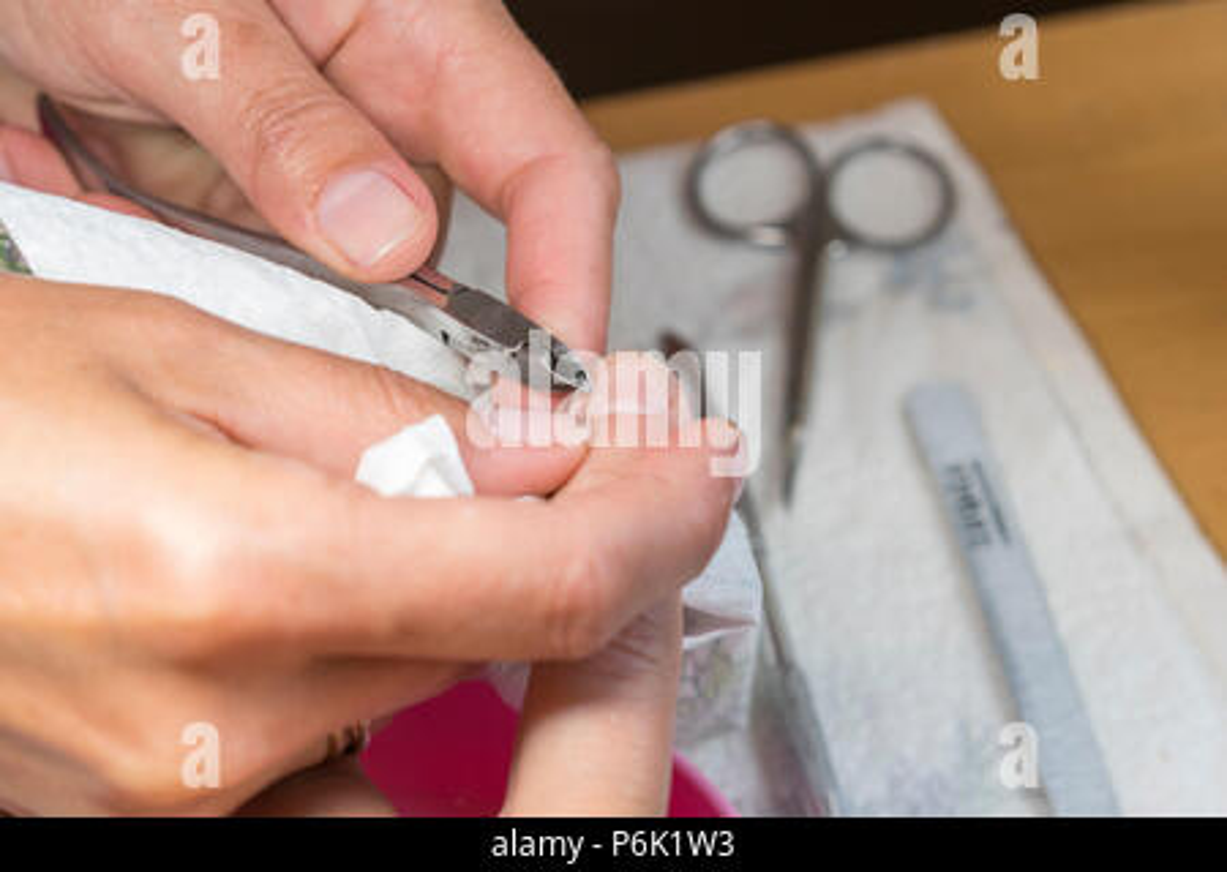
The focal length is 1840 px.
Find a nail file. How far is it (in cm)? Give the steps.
Location: (1010, 600)
Opposite edges: (933, 388), (1092, 813)
Span in pixels = √((1092 − 933)² + (813 − 388)²) = 454 px
Physical span ≈ 11.5 cm
Distance from the camera = focal length × physical span ÷ span in pixels = 1840 × 11.5 ÷ 454 = 46.6 cm
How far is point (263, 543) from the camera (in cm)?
30.6
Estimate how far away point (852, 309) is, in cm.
54.0
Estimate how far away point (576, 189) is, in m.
0.428
